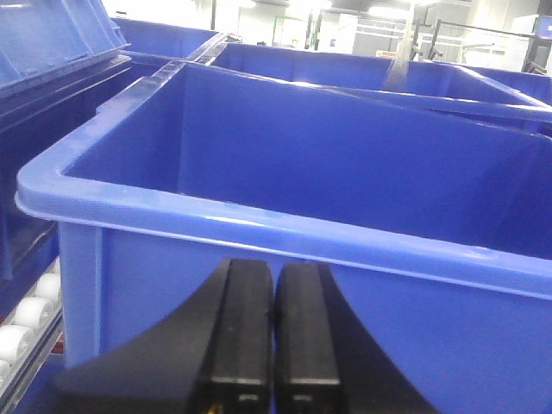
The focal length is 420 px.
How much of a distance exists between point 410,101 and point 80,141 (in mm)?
387

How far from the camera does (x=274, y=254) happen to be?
0.20 metres

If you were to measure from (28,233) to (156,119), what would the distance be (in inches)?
7.00

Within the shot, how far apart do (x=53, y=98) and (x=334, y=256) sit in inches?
14.16

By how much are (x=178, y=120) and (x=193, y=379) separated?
1.420 feet

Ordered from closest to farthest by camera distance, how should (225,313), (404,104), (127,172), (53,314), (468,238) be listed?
1. (225,313)
2. (127,172)
3. (53,314)
4. (404,104)
5. (468,238)

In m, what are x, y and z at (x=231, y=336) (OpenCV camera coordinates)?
(-0.007, 0.030, 0.085)

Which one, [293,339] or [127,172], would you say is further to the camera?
[127,172]

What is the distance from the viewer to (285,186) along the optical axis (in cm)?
55.0

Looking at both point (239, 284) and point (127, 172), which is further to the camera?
point (127, 172)

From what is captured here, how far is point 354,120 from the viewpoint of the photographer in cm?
51.8

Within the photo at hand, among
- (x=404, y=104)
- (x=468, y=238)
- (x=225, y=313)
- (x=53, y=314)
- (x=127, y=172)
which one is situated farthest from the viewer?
(x=468, y=238)

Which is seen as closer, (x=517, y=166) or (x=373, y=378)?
(x=373, y=378)

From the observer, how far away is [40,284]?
418mm

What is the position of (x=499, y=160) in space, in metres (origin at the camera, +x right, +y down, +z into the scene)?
(0.291, -0.034, 0.533)

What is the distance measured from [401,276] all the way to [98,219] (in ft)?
0.47

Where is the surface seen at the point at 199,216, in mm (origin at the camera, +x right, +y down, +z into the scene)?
(-30, 13, 190)

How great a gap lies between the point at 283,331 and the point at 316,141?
0.45 m

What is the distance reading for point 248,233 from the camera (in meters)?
0.19

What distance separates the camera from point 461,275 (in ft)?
0.66

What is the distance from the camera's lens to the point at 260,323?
0.09 meters

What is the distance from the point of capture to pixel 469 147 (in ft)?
1.73

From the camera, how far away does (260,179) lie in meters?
0.55
